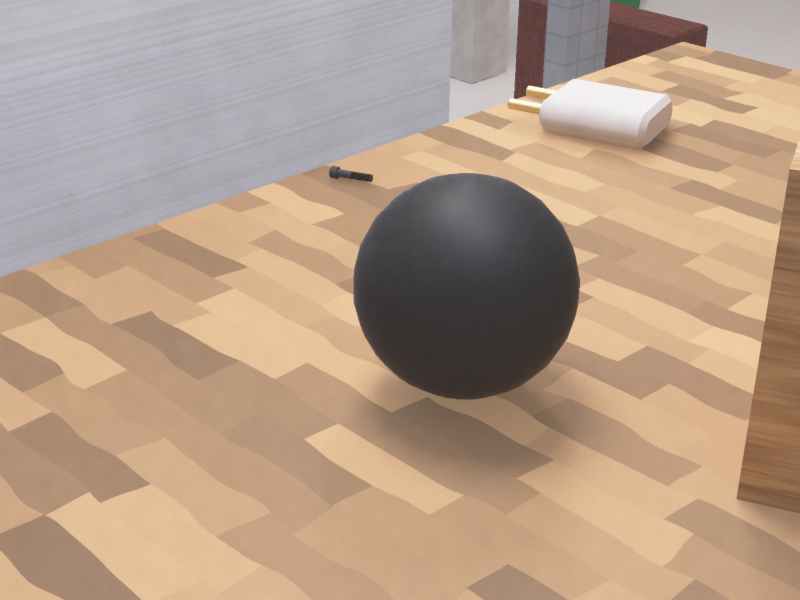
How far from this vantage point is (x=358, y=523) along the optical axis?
1.003 feet

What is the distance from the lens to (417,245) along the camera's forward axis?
323 millimetres

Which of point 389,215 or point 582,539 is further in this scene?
point 389,215

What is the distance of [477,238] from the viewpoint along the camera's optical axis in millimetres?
320

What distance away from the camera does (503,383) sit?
0.334 meters

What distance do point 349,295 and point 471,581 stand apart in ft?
0.457

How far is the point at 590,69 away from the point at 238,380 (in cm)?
177.9

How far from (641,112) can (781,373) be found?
238 mm

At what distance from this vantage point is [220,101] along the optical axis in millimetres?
675

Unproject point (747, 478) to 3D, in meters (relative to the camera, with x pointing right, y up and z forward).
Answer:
(0.083, -0.043, 0.312)

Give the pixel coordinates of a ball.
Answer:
(466, 286)

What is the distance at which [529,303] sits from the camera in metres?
0.322

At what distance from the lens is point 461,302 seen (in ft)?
1.043

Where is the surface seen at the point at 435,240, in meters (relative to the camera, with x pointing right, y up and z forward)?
(0.009, 0.015, 0.321)

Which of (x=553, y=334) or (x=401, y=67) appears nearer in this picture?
(x=553, y=334)

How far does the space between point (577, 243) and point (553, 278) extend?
0.392ft

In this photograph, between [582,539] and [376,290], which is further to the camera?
[376,290]

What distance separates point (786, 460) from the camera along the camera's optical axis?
1.004ft
